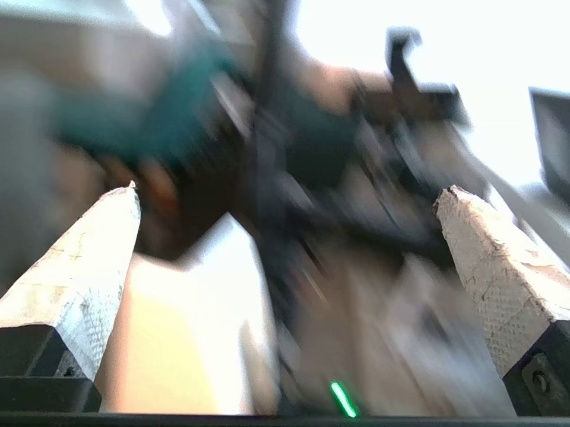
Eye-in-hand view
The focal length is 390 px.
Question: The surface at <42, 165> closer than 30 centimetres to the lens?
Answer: no

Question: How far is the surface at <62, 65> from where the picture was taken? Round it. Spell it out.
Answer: one hundred thirty-four centimetres

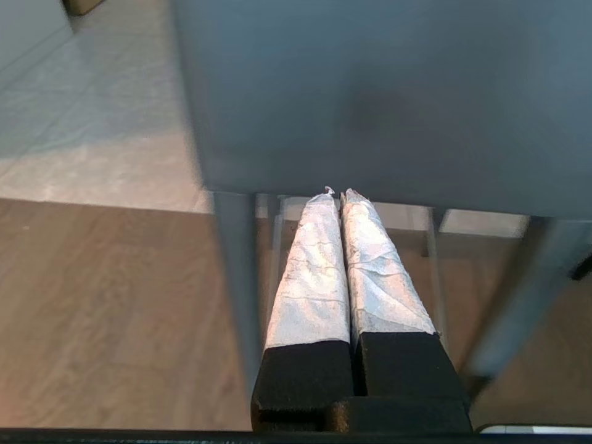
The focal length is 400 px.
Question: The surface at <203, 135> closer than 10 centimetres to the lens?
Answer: no

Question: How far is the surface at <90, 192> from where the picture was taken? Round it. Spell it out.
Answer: one hundred fifteen centimetres

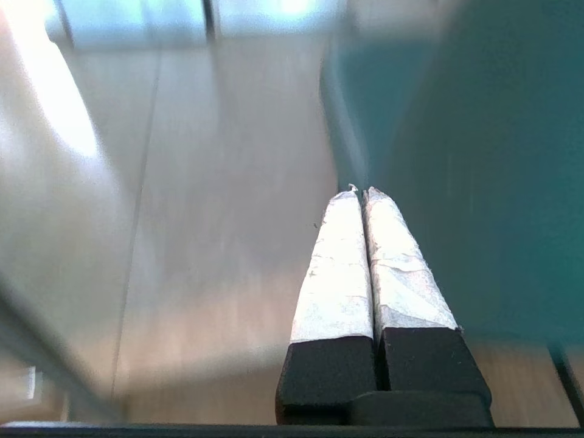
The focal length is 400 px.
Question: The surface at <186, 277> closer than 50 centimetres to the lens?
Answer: no

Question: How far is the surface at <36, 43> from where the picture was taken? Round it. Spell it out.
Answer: one hundred eighty-nine centimetres

